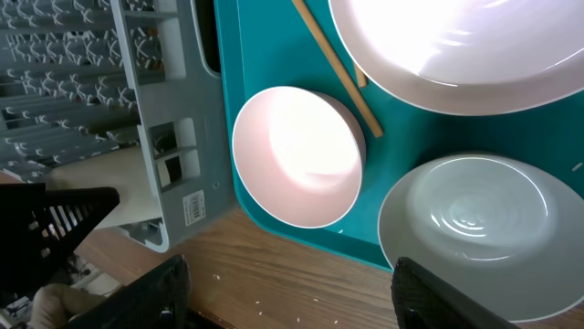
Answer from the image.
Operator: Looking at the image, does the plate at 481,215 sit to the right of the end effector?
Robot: yes
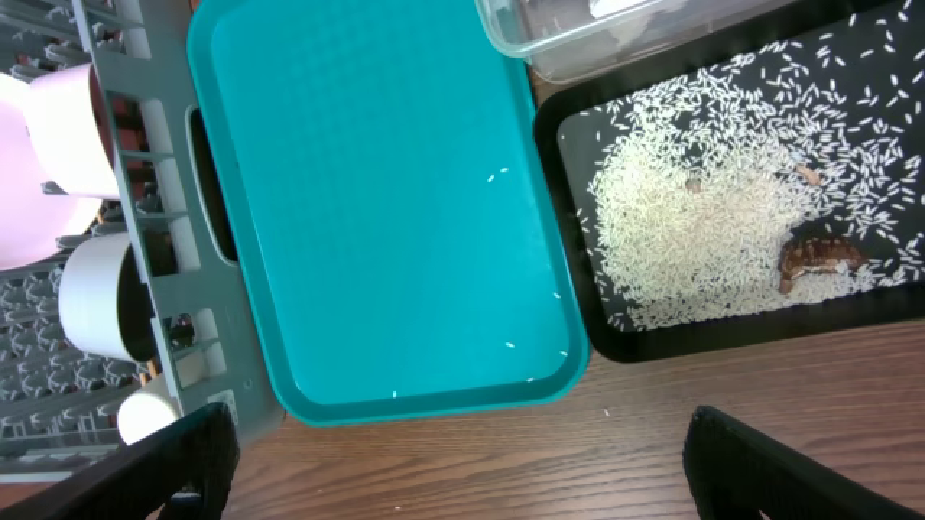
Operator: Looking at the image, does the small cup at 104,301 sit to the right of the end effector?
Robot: no
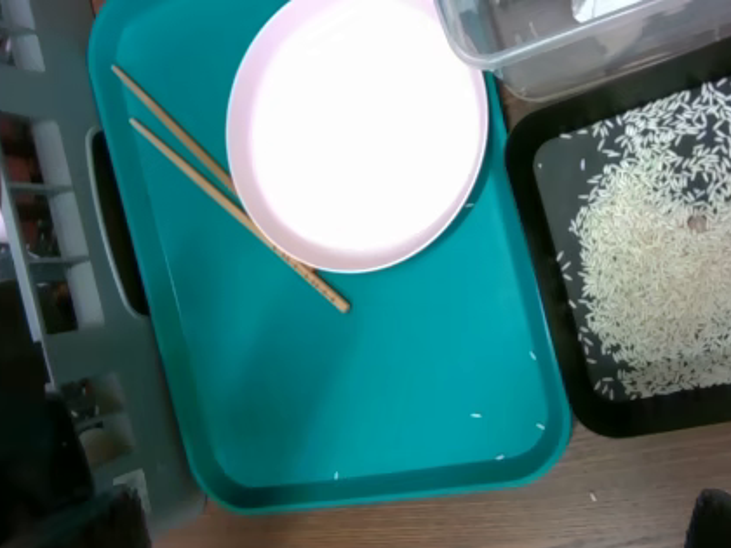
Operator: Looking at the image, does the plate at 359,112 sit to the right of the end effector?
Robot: no
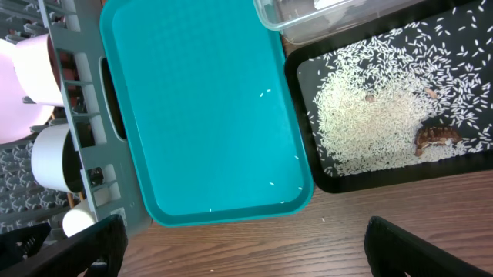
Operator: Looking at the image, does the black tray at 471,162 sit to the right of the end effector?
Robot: yes
